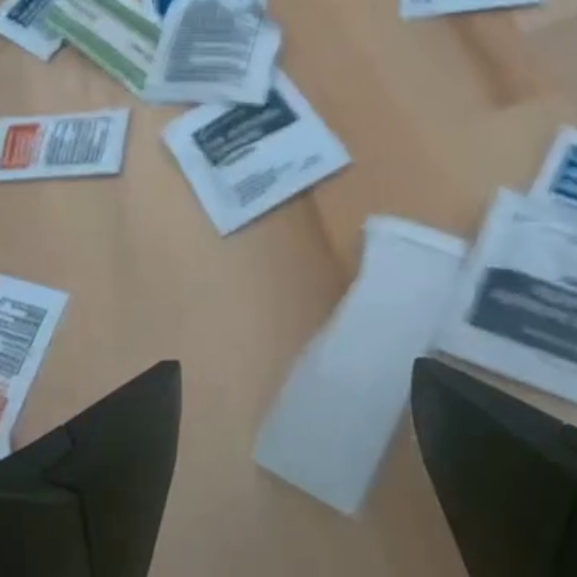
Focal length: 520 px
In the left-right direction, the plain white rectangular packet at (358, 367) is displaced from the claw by 0.02 m to the right.
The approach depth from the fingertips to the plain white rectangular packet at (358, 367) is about 0.04 m.
